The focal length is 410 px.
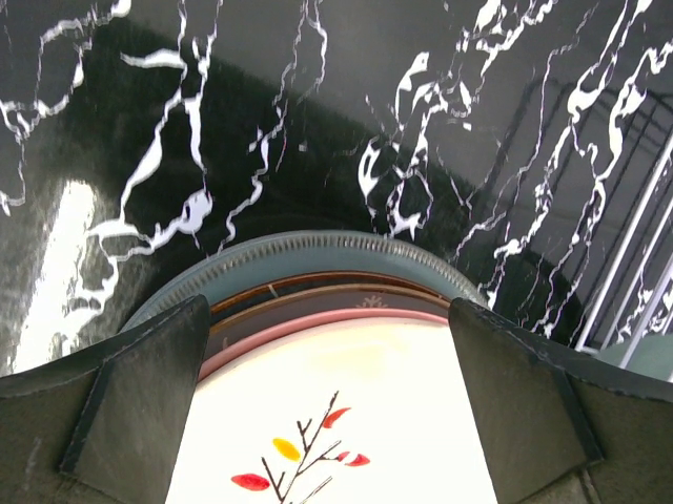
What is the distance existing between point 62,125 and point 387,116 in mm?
145

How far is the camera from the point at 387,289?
0.556ft

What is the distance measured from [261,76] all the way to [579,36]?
0.636 ft

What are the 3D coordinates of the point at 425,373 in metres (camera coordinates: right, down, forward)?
(0.036, 0.049, 0.170)

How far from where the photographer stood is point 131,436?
9.4 centimetres

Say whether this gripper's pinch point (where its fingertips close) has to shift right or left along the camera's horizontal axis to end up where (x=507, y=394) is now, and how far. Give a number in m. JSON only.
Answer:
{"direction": "right", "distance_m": 0.046}

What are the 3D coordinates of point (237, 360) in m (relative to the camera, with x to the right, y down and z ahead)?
(-0.035, 0.037, 0.143)

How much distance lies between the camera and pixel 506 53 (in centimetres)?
22.6

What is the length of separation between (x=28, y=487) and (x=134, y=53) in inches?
6.19

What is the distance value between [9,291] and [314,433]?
13.9 cm

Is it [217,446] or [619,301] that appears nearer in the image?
[217,446]

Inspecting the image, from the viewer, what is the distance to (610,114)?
266mm

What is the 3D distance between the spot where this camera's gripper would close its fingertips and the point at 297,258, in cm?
3.2

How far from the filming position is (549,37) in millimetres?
233

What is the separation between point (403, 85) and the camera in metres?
0.209

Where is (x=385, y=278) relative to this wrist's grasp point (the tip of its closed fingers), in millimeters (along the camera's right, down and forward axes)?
(22, -10, 26)

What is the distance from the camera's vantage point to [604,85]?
0.846 feet

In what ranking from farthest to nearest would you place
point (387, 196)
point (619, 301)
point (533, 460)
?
point (619, 301) → point (387, 196) → point (533, 460)

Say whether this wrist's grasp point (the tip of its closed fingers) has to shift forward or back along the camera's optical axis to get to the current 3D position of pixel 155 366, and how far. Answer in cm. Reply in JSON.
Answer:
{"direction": "back", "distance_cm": 4.3}

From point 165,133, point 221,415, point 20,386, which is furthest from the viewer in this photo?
point 165,133

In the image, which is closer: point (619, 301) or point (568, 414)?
point (568, 414)

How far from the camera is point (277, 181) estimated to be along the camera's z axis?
19.8 cm

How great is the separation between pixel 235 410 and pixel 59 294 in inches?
3.86

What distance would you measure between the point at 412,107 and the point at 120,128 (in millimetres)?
139

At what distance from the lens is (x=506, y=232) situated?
26.0 cm

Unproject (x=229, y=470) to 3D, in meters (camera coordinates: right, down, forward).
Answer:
(-0.040, 0.080, 0.151)
